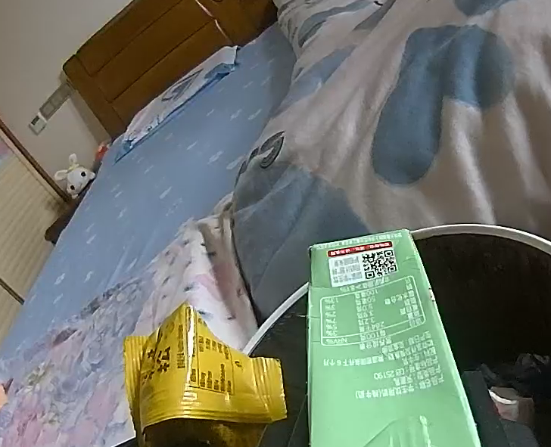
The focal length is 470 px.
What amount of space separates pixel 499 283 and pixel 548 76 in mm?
144

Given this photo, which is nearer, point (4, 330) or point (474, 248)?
point (474, 248)

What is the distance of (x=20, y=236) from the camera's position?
2.284 m

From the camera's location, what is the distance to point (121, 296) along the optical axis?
0.507 metres

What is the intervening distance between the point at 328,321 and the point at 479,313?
140 mm

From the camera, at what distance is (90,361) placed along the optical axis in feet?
1.470

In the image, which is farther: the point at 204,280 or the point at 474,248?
the point at 204,280

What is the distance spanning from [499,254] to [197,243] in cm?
32.2

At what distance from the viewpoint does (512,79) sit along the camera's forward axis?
0.256 meters

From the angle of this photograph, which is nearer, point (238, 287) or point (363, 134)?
point (363, 134)

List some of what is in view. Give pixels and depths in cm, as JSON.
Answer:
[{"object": "carton", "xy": [384, 370], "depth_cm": 9.5}]

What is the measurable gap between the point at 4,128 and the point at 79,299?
2.109 m

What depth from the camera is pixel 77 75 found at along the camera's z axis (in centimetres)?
228.3

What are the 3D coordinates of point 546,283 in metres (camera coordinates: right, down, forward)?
(0.115, 0.025, 0.175)

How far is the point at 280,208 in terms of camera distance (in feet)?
1.198

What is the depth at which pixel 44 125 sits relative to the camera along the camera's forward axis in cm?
248.1

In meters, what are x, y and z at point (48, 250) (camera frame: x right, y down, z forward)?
(-1.310, 0.123, 2.426)

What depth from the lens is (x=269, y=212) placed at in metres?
0.373
